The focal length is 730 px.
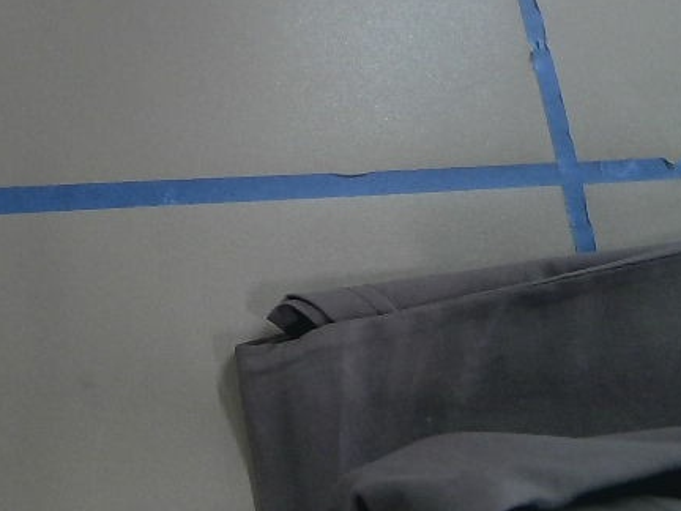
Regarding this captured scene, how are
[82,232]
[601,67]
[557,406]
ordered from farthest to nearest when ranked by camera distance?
[601,67]
[557,406]
[82,232]

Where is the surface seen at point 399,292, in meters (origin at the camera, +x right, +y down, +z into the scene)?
(0.022, 0.014, 0.278)

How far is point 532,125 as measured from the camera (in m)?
0.315

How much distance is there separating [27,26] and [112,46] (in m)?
0.032

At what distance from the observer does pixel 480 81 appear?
0.314 m

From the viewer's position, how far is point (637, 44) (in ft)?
1.115

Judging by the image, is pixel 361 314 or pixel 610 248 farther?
pixel 610 248

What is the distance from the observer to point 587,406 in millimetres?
287

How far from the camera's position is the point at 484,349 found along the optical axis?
0.926 feet

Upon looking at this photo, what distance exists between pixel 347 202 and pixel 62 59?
12.2 cm

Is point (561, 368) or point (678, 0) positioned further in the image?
point (678, 0)

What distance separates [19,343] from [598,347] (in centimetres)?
21.5

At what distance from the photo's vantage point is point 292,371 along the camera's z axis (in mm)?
254

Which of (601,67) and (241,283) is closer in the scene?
(241,283)

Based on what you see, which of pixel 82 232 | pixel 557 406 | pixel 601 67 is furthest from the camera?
pixel 601 67

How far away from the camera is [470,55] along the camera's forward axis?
317 millimetres

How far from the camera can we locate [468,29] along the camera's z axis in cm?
32.0

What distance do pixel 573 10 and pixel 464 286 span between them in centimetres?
14.6

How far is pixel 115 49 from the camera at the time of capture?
0.279 metres

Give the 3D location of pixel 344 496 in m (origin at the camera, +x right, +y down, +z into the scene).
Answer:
(0.001, 0.081, 0.251)

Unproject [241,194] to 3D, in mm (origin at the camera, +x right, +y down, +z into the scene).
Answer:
(-37, -23, 277)

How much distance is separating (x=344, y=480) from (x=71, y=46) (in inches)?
7.47

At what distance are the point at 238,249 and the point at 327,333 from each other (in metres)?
0.046
